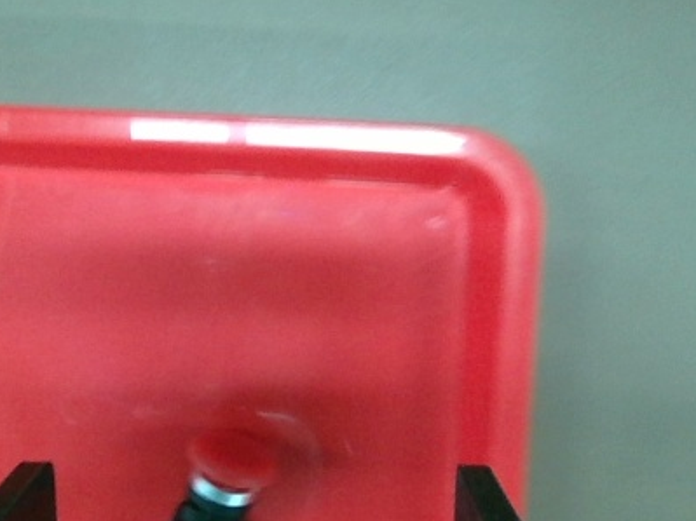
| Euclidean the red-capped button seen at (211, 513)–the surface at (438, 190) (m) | 0.170 |
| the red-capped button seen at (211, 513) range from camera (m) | 0.288 |
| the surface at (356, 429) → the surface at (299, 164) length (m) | 0.123 |
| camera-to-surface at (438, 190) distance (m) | 0.303 |
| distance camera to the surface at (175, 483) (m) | 0.309 |
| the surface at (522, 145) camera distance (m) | 0.307 |
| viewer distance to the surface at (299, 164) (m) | 0.286 |
